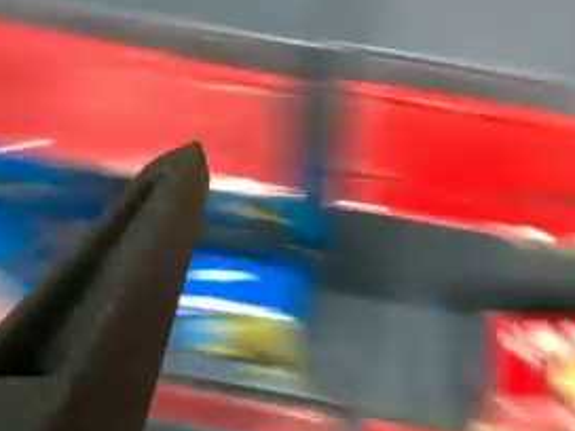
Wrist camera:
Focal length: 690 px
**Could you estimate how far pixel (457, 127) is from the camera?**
approximately 0.185 m

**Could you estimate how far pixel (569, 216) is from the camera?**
approximately 0.192 m

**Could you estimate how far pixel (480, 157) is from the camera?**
approximately 0.189 m

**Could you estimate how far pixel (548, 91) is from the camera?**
approximately 0.174 m

